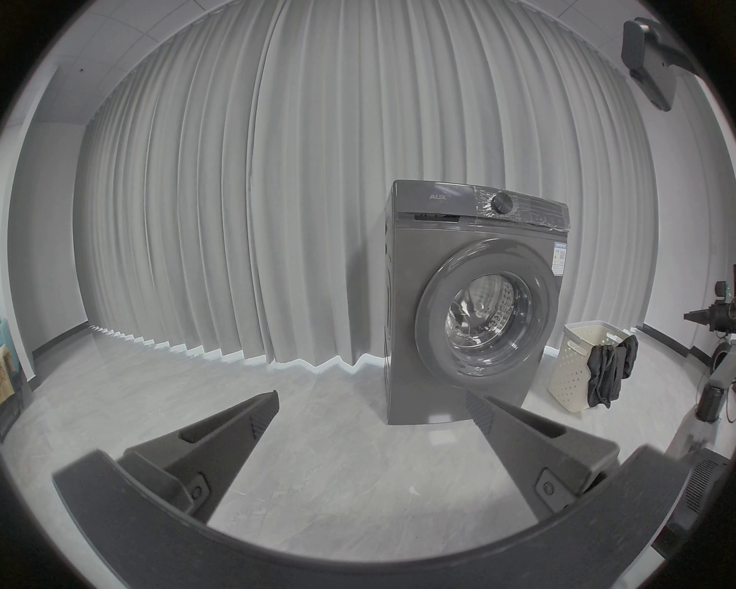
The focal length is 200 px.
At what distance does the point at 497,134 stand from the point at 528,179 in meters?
0.29

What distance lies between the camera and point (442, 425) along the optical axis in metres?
0.69

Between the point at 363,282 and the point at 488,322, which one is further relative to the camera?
the point at 363,282

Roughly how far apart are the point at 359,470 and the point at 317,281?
0.81 m

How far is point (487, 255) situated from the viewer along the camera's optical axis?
47.7 centimetres

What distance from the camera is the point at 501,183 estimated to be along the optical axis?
0.80 m

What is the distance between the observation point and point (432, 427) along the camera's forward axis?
68.5cm

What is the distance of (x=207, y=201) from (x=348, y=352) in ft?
3.83

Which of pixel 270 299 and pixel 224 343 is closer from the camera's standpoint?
pixel 270 299

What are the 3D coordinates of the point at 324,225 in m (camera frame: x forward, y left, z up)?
(0.896, 0.202, 0.321)

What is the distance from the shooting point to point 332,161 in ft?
2.60

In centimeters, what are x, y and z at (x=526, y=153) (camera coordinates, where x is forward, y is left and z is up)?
(75.2, -85.9, 76.0)

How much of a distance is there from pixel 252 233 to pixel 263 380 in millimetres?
777

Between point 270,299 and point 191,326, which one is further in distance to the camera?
point 191,326

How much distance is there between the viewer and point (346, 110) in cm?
73.6

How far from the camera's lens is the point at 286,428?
0.69m

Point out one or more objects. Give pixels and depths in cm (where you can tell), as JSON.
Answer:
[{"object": "tripod-like stand", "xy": [717, 336]}, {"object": "basket", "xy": [580, 368]}, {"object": "machine", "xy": [471, 298], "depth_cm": 63.4}, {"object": "clothes", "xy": [609, 368]}]

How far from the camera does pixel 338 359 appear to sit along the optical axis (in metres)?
1.15
